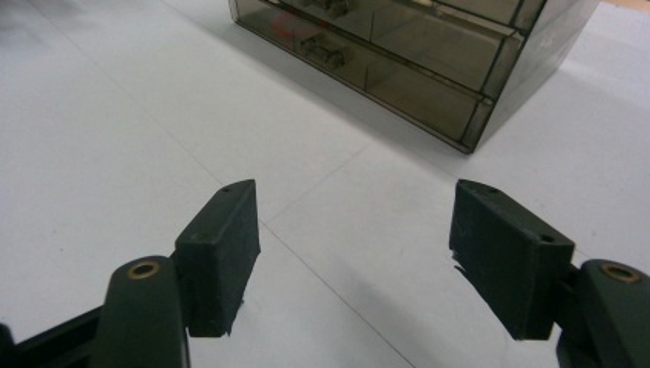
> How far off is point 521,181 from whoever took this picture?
17.7cm
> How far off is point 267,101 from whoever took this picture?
22.1cm
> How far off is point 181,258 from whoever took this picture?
6.7cm
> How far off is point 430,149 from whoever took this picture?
19.3cm
